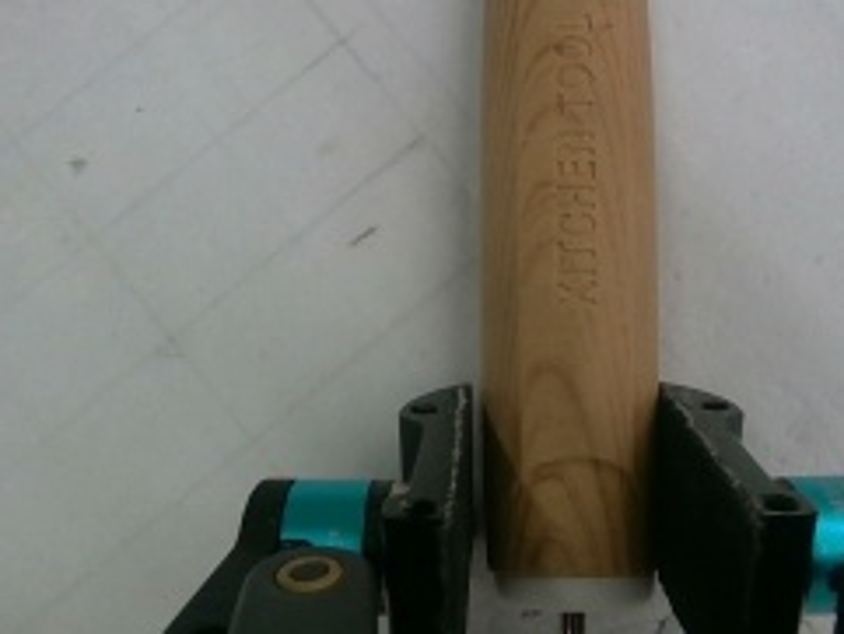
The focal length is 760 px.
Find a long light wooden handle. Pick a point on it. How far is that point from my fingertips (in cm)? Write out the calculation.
Where the fingertips would meet: at (542, 464), depth ~ 11.2 cm
Long light wooden handle: at (569, 99), depth ~ 8.9 cm
Forward = object depth - fingertip depth = 8.9 - 11.2 = -2.3 cm
Right of the fingertips ~ 0.1 cm
Down from the fingertips ~ -4.4 cm
Straight-line distance = sqrt(forward**2 + right**2 + down**2) = sqrt((-2.3)**2 + 0.1**2 + (-4.4)**2) = 5.0 cm
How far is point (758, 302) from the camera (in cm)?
11.2
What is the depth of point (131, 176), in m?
0.11
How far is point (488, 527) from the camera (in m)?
0.09
